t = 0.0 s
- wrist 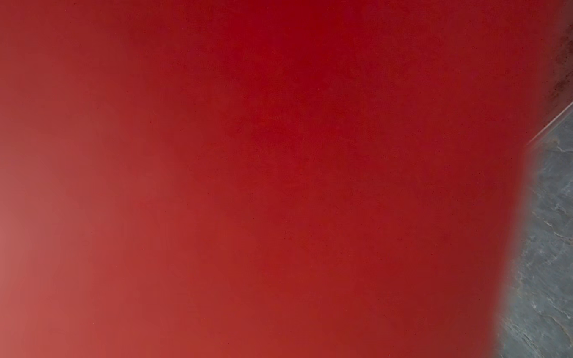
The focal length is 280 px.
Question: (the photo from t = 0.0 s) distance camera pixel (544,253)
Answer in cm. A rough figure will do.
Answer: about 48 cm

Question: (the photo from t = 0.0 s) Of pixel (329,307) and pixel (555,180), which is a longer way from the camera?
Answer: pixel (555,180)

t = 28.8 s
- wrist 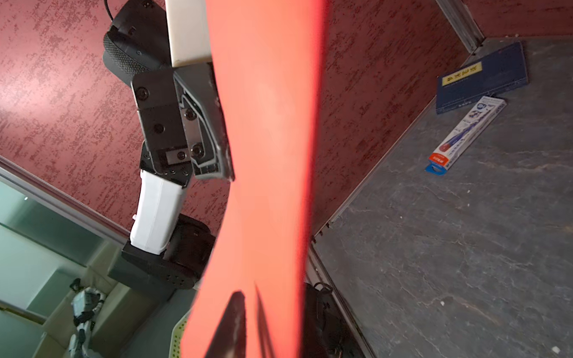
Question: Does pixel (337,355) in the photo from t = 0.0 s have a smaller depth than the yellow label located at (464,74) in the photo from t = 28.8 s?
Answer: yep

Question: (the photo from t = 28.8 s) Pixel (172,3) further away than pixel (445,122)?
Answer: nope

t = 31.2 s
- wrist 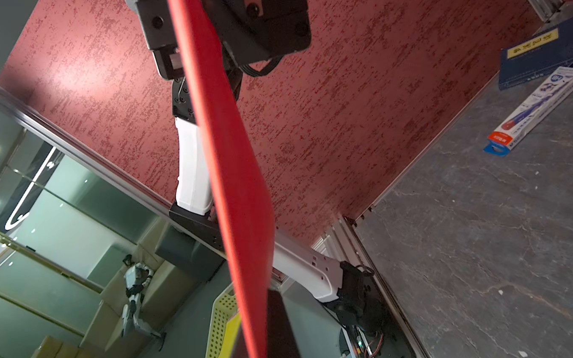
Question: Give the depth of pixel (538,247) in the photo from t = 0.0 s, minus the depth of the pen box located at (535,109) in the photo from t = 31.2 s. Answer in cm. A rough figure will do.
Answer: -10 cm

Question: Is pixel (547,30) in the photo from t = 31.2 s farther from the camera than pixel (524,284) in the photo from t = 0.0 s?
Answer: yep

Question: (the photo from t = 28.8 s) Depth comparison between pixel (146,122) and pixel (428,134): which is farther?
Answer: pixel (428,134)

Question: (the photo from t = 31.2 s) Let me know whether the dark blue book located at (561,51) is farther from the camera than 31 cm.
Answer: yep

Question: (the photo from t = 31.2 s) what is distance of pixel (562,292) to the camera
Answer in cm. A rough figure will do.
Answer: about 44 cm

